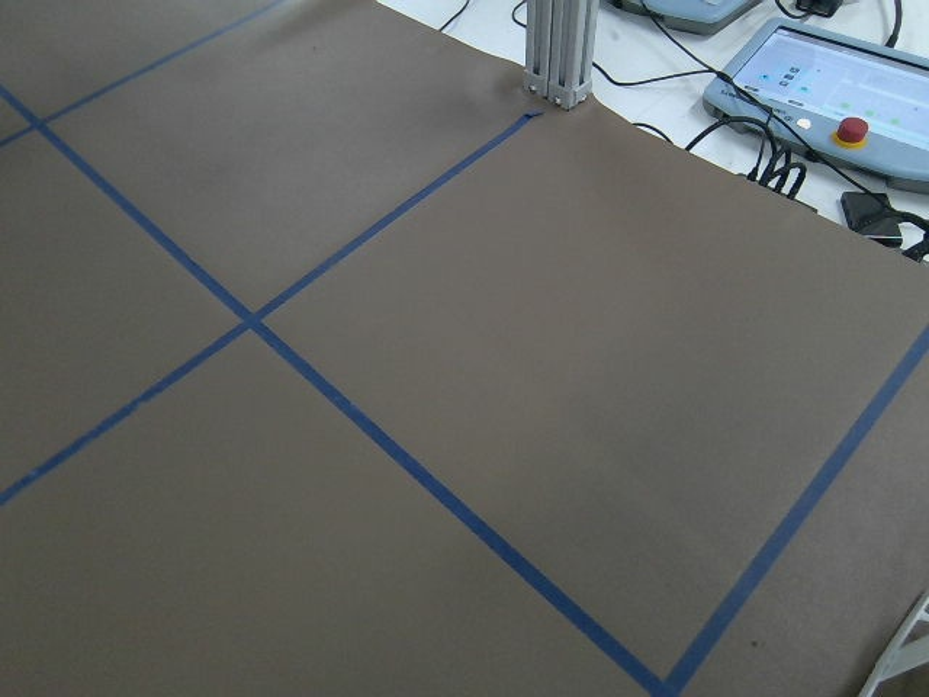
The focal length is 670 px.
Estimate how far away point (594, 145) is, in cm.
64.4
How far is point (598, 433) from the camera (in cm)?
46.5
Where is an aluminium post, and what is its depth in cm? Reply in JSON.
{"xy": [559, 50], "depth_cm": 63.3}
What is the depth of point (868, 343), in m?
0.497
